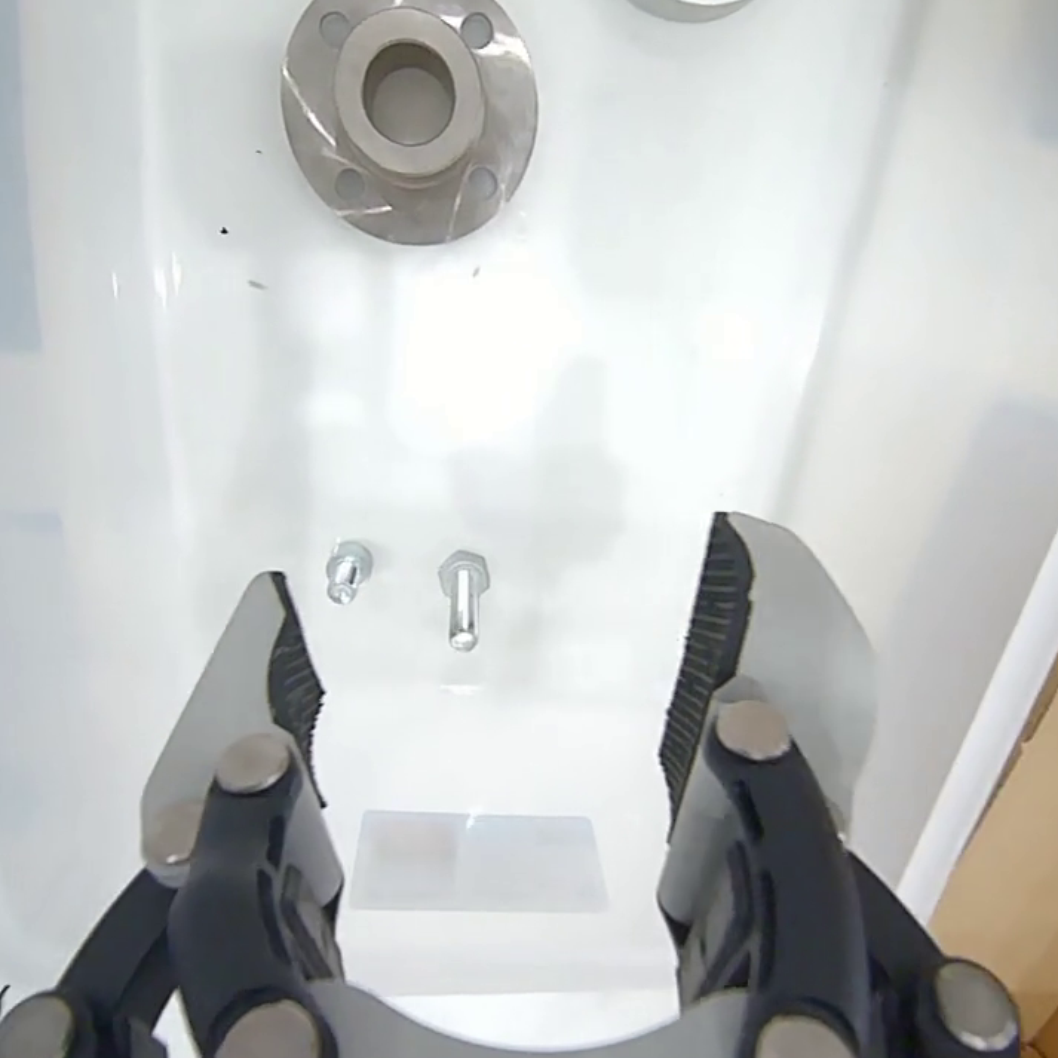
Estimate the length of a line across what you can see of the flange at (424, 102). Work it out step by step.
True span ≈ 5.4 cm
Opposite edges: (282, 102), (536, 102)
Span in pixels = 536 - 282 = 254 px
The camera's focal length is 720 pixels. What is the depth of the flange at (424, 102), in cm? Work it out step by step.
Depth = focal length · true span / span in pixels = 720 · 5.4 / 254 = 15.3 cm
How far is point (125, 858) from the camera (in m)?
0.161
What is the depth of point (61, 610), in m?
0.153
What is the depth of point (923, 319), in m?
0.171
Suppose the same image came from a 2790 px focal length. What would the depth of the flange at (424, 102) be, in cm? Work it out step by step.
Depth = focal length · true span / span in pixels = 2790 · 5.4 / 254 = 59.3 cm
